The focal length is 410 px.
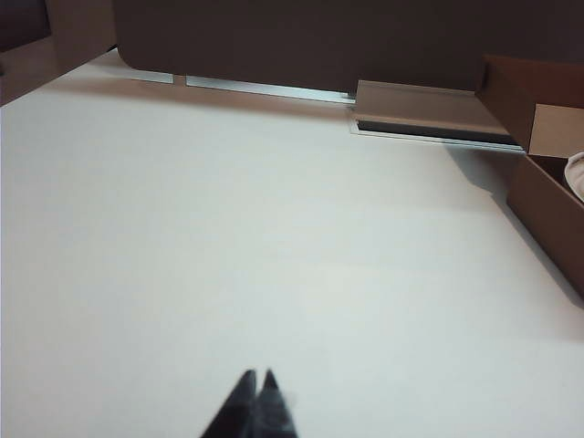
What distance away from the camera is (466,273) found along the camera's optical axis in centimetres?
37.3

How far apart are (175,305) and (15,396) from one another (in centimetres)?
10.7

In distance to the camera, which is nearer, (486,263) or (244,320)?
(244,320)

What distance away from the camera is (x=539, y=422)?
9.97 inches

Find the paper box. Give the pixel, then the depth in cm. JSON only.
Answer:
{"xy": [547, 205], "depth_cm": 41.5}

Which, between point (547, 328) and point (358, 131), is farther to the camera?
point (358, 131)

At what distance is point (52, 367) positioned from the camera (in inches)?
10.01

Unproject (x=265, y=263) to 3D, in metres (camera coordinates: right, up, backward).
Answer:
(-0.029, -0.037, -0.358)

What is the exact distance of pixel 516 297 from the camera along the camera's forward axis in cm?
35.2

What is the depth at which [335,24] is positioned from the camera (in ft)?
2.24

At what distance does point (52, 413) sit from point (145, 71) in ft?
2.28

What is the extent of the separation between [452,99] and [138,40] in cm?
54.9

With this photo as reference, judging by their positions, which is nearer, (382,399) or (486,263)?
(382,399)

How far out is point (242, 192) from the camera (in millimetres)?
458

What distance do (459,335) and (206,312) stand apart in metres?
0.19

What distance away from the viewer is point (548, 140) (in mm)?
524

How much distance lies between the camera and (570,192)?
0.41 m

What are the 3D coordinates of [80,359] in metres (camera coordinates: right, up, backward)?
(-0.137, -0.088, -0.261)
